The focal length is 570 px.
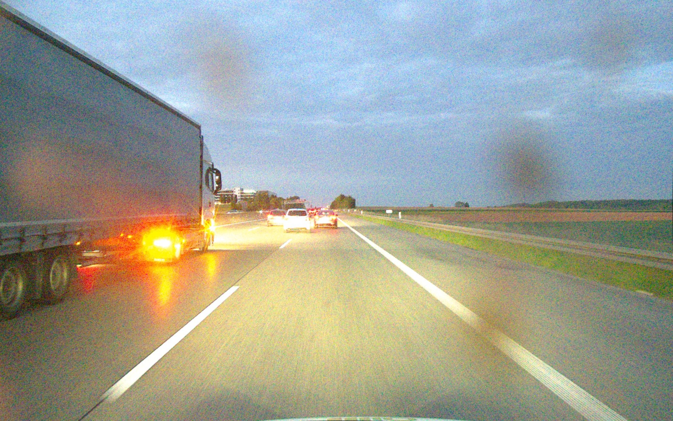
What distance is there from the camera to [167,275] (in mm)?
12909

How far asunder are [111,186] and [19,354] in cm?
537

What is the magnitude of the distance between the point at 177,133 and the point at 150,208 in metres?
2.96

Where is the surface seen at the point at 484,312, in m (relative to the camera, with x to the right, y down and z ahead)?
(2.12, 1.50, 8.43)

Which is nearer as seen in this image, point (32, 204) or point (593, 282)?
point (32, 204)

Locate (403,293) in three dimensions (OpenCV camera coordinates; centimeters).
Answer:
(114, 151, 1040)

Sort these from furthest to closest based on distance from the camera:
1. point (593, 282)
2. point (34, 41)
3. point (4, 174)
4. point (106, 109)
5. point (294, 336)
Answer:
point (593, 282), point (106, 109), point (34, 41), point (4, 174), point (294, 336)

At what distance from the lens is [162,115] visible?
13901 mm

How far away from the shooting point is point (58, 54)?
8613mm

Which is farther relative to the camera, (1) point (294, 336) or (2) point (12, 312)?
(2) point (12, 312)

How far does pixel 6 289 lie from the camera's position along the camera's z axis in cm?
759

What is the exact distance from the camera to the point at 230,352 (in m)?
6.07

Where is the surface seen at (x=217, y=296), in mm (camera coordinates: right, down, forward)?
(-2164, 1470, 9797)

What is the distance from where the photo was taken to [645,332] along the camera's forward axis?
7.26m

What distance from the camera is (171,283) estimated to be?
11356mm

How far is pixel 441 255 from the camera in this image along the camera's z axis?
18973mm

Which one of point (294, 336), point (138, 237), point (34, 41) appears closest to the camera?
point (294, 336)

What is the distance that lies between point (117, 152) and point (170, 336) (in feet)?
18.3

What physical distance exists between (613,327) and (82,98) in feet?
29.0

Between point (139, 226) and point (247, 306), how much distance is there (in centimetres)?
488

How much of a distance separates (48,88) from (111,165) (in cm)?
256

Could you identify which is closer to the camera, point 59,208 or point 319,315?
point 319,315

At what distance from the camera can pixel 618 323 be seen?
7844 millimetres
